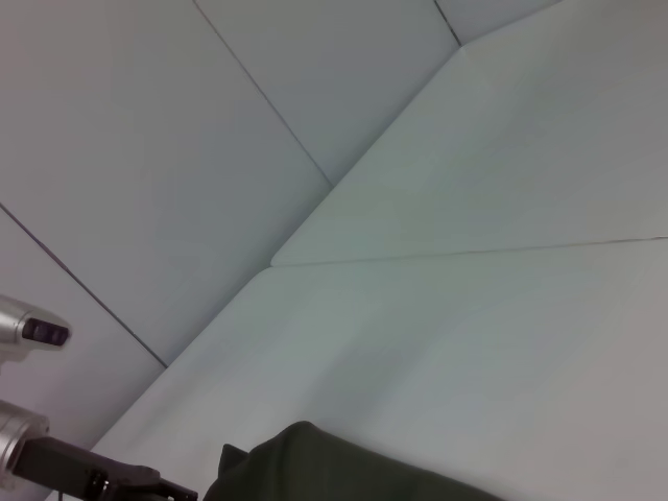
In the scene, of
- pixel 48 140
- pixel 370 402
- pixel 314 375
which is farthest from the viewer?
pixel 48 140

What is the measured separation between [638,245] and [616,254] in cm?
1.6

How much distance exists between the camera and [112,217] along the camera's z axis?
844 mm

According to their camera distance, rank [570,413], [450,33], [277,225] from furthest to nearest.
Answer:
[450,33], [277,225], [570,413]

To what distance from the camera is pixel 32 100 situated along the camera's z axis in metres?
0.79

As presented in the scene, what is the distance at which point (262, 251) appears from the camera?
0.98m

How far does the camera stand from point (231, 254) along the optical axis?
950mm

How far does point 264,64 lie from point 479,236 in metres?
0.51

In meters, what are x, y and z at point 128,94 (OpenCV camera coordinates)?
(-0.283, -0.215, 0.854)

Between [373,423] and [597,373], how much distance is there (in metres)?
0.18

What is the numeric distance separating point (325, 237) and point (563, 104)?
35.2cm

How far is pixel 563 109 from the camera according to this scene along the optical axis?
2.359 feet

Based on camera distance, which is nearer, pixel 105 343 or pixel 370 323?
pixel 370 323

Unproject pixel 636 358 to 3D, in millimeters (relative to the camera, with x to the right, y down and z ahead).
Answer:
(178, 62, 384)

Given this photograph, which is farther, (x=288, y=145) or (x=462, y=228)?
(x=288, y=145)

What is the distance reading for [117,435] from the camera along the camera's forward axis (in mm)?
809

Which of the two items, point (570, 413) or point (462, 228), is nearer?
point (570, 413)

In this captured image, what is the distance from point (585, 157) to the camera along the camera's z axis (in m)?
0.61

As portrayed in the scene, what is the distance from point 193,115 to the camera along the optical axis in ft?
2.98

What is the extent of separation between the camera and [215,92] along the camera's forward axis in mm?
927

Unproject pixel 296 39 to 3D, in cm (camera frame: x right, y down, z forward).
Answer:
(-6.8, -34.0, 100.4)

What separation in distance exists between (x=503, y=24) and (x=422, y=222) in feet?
1.84

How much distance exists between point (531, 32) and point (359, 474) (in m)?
0.82
